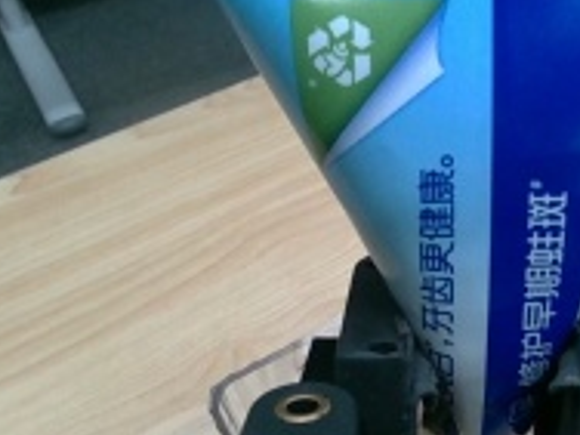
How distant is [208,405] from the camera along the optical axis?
30.7cm

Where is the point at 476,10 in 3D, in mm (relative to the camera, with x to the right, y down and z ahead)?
(18, -20, 63)

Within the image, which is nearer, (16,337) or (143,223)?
(16,337)

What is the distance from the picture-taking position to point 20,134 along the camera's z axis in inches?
55.19

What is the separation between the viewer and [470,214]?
7.1 centimetres

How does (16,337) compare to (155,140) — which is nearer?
(16,337)

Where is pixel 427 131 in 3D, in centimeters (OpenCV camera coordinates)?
(1.4, -0.9, 6.8)

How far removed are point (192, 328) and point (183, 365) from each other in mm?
20

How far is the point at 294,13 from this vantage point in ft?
0.22

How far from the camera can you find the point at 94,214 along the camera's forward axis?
38.7 centimetres

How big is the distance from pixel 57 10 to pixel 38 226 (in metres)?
1.41

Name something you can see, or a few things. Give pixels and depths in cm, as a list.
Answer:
- tube (495, 205): 7.0 cm

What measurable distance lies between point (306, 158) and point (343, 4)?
33.8 cm

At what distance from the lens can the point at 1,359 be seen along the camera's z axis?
1.091ft

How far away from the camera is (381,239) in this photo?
0.253ft

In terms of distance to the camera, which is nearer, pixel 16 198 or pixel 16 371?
pixel 16 371

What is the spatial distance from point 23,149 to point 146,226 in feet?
3.56

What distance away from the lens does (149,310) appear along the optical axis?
1.128ft
